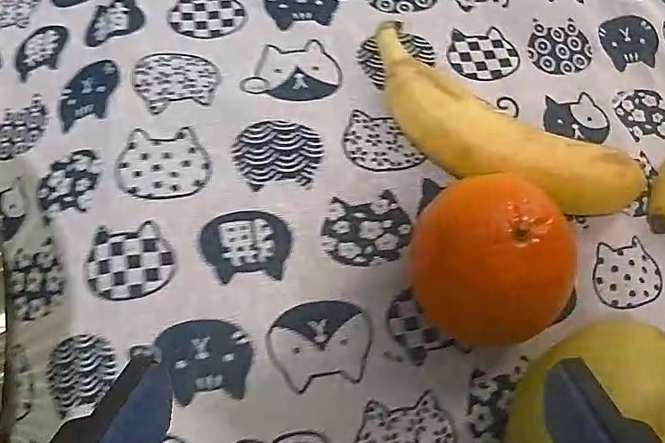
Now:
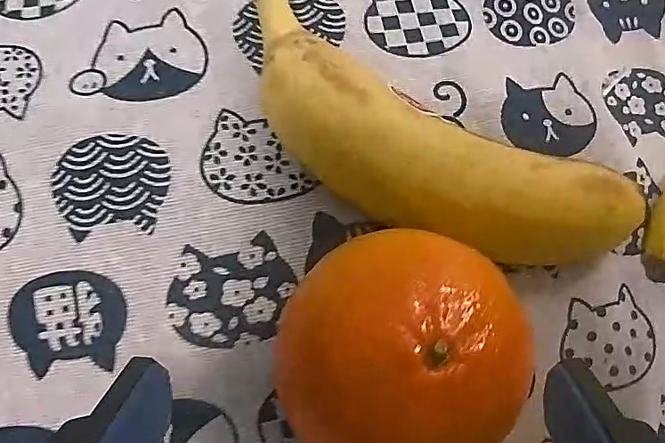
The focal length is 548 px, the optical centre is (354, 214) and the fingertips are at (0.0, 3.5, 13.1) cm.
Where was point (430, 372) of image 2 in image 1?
[520, 246]
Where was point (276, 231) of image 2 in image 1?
[396, 190]
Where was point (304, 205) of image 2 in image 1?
[414, 174]
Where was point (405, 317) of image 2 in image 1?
[501, 215]
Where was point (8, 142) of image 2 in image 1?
[196, 121]
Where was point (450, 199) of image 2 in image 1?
[517, 163]
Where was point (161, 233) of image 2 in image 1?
[316, 188]
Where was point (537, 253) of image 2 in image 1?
[574, 206]
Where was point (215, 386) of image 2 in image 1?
[356, 292]
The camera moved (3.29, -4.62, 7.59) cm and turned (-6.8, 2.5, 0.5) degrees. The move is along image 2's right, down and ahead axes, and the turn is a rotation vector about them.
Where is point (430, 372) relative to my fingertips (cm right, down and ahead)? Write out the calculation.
In image 1: (520, 246)
Lens distortion: small
With the camera's turn undone = (520, 246) rotated by (6.8, -2.5, -0.5) degrees = (494, 180)
Parallax in y = 180 - 372 = -192 px
Pixels from centre = 180 - 214 = -34 px
Depth = (focal length * move down - pixels from centre * move ahead) / parallax = (548 * (-4.62) - (-34) * 7.59) / (-192) = (-2531.76 - (-258.06)) / (-192) = -2273.7 / (-192) = 11.8 cm
Right of the camera = (x - centre x) * depth / focal length = (430 - 354) * 11.8 / 548 = 1.6 cm
Down from the camera = (y - centre y) * depth / focal length = (372 - 214) * 11.8 / 548 = 3.4 cm
Offset = (right, down, depth) - fingertips = (1.6, 3.4, 11.8) - (0.0, 3.5, 13.1) = (1.6, -0.1, -1.3) cm
Between the fingers? yes
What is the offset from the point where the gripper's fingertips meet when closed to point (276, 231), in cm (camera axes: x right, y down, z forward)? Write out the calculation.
In image 1: (396, 190)
Lens distortion: small
With the camera's turn undone = (396, 190) rotated by (6.8, -2.5, -0.5) degrees = (372, 124)
Parallax in y = 124 - 231 = -107 px
Pixels from centre = 124 - 214 = -90 px
Depth = (focal length * move down - pixels from centre * move ahead) / parallax = (548 * (-4.62) - (-90) * 7.59) / (-107) = (-2531.76 - (-683.1)) / (-107) = -1848.66 / (-107) = 17.3 cm
Right of the camera = (x - centre x) * depth / focal length = (276 - 354) * 17.3 / 548 = -2.5 cm
Down from the camera = (y - centre y) * depth / focal length = (231 - 214) * 17.3 / 548 = 0.5 cm
Offset = (right, down, depth) - fingertips = (-2.5, 0.5, 17.3) - (0.0, 3.5, 13.1) = (-2.5, -3.0, 4.2) cm
Between the fingers? no
